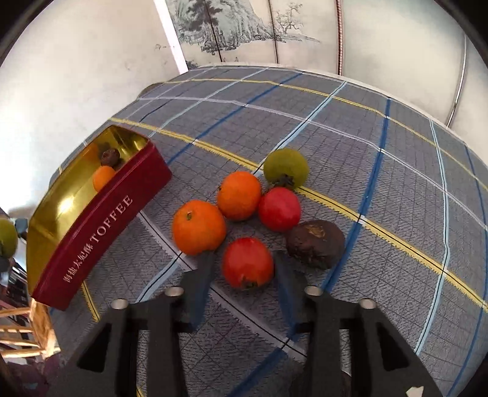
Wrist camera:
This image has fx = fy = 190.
[request] Which is farther away in this picture, the grey plaid cloth or the dark brown fruit located at (x=316, y=244)?
[reply] The grey plaid cloth
[request] What's the z-distance of the green fruit located at (x=285, y=167) from the camera?
[reply] Around 13.6 centimetres
[request] How wide does the red fruit located at (x=248, y=267) measure?
[reply] Around 3.1 centimetres
